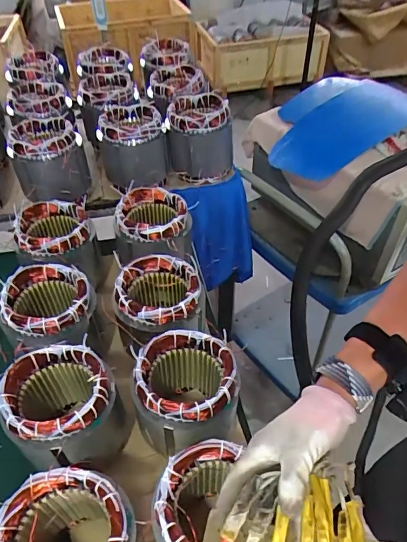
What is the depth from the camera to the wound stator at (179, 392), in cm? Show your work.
Opposite edges: (169, 330), (169, 457)
True size across the line of sight ≈ 18.8 cm
Apparent size = 457 - 330 = 127 px
Focal length ≈ 410 px
Distance = focal length * true size / apparent size = 410 * 18.8 / 127 = 60.7 cm
